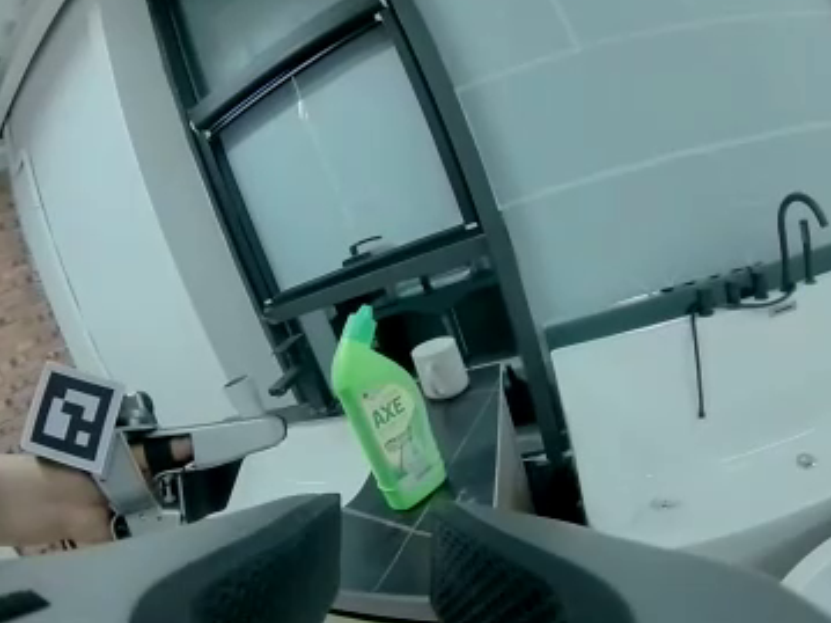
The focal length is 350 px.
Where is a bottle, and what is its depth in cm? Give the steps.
Pixel: (380, 397)
Opposite edges: (352, 422), (419, 392)
Span in pixels = √((419 - 352)² + (422 - 392)²) = 73 px
Physical span ≈ 8.2 cm
Depth = focal length · physical span / span in pixels = 350 · 8.2 / 73 = 39.3 cm
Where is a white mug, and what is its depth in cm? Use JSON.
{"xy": [440, 371], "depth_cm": 59.4}
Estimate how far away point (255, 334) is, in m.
1.324
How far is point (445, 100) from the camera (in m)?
0.904
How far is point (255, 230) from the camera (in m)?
1.322
